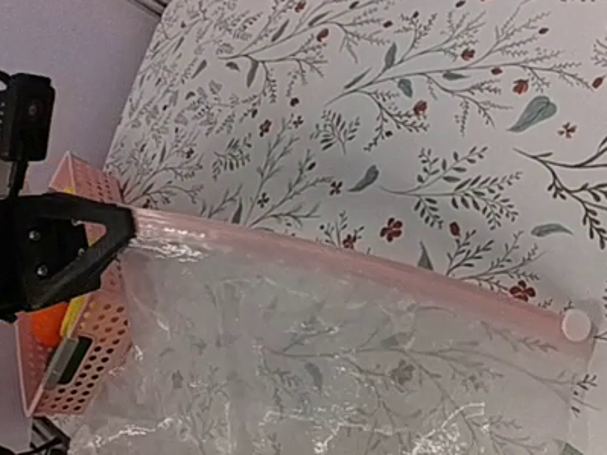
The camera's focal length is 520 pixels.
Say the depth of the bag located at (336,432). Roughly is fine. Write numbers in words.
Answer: thirty-two centimetres
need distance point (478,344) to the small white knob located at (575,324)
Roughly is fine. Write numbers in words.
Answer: six centimetres
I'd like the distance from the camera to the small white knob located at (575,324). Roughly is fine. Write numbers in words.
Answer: twenty-three centimetres
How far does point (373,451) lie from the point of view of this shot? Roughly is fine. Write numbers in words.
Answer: thirty centimetres
